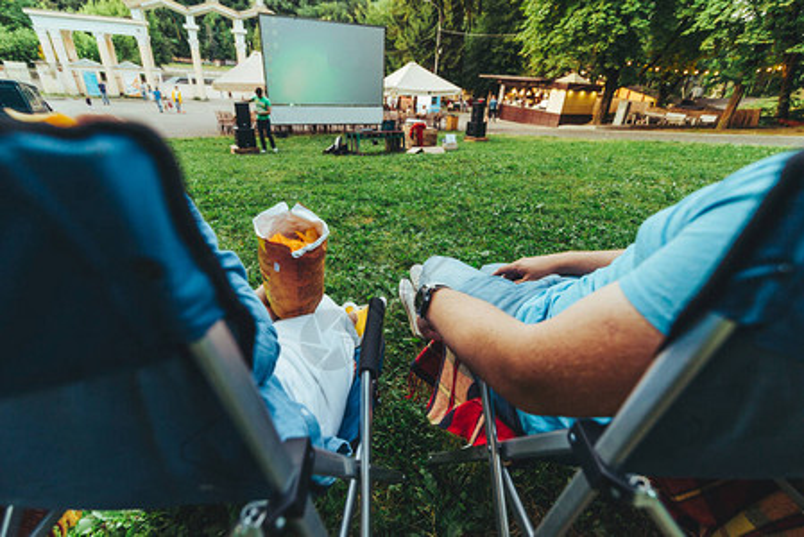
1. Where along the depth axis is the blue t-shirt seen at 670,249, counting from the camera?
Roughly 62.6 cm.
